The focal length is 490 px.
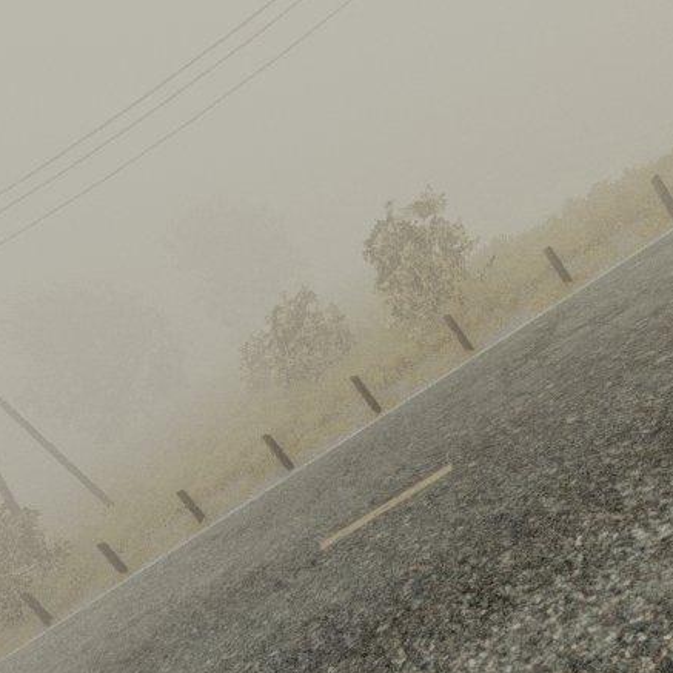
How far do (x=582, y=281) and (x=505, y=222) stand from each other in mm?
16270

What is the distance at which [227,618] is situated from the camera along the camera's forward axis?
746 cm

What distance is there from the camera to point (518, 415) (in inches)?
264

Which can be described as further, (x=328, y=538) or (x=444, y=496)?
(x=328, y=538)

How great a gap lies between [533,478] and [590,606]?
1.68 m

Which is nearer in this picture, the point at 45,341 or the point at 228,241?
the point at 45,341

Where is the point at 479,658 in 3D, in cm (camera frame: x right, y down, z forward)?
(120, 261, 418)

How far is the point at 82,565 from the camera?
15.2 meters

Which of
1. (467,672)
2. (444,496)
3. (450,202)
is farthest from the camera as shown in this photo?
(450,202)

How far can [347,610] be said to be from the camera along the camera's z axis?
5789mm

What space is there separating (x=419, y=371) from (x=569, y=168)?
72.6 ft

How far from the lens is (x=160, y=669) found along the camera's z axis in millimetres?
7525

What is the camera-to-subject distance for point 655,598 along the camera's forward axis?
3555 mm

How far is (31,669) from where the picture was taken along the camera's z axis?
11.2 m

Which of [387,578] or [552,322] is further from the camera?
[552,322]

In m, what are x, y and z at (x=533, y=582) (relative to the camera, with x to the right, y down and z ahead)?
(1.76, 2.14, 4.38)

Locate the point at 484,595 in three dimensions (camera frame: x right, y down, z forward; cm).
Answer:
(139, 236, 465)

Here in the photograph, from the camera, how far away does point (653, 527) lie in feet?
13.1

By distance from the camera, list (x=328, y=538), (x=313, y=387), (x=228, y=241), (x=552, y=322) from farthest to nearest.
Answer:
1. (x=228, y=241)
2. (x=313, y=387)
3. (x=552, y=322)
4. (x=328, y=538)

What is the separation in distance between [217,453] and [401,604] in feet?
44.1

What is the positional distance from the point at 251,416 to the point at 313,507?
33.9 ft

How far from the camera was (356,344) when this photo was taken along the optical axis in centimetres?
1889
